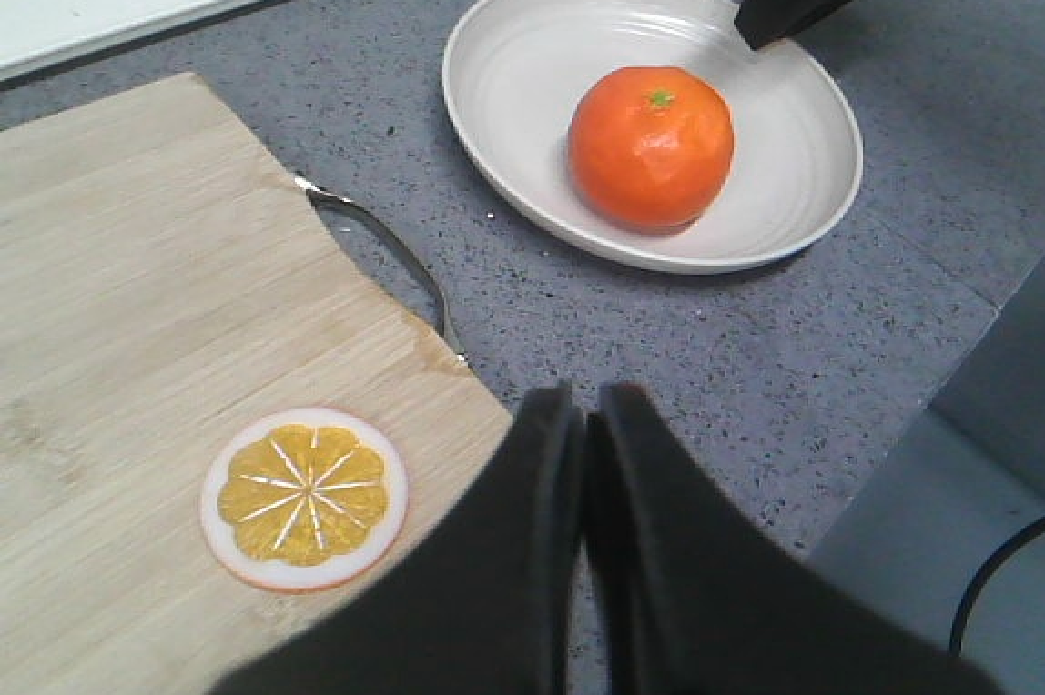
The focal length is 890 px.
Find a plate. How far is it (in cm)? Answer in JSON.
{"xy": [548, 33], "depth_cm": 46.1}
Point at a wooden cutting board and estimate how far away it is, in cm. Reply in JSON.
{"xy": [184, 304], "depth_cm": 30.5}
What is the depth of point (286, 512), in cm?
26.3
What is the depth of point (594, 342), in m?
0.351
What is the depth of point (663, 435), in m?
0.105
